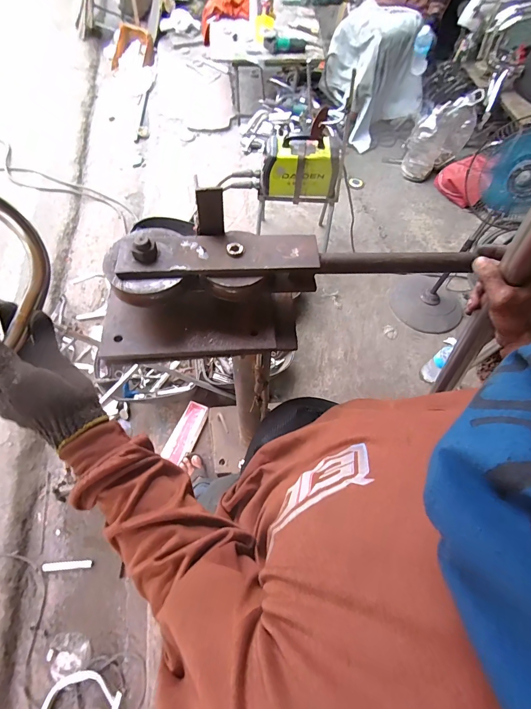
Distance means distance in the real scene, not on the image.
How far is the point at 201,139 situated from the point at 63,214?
3.228 ft

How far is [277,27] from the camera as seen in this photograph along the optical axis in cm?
210.6

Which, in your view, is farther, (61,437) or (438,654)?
(61,437)

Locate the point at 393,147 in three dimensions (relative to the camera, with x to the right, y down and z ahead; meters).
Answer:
(0.852, -1.378, 2.338)

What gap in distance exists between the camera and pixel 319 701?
0.12 meters

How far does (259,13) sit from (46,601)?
120.24 inches

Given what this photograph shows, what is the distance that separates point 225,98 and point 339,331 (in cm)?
189.6

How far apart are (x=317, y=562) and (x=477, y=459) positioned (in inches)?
3.57

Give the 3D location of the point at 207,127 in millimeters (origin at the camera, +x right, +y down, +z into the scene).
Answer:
(-383, -1494, 2304)

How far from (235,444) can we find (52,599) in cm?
82.9

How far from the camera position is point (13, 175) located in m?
2.08

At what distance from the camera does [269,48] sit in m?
1.96

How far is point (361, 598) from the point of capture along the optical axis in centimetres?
14.4

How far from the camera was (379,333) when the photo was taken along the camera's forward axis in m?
1.62

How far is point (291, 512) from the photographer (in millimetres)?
203

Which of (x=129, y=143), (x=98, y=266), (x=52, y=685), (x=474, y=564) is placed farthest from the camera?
(x=129, y=143)

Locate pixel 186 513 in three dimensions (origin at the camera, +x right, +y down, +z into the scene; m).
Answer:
(-0.075, 0.150, 0.332)

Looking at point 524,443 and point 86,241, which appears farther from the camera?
point 86,241

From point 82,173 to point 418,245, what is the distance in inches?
81.91

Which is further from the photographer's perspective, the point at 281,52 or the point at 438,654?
the point at 281,52

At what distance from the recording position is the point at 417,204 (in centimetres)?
205.6

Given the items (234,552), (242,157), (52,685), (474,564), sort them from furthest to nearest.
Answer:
(242,157) → (52,685) → (234,552) → (474,564)

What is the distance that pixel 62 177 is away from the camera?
2.12 metres
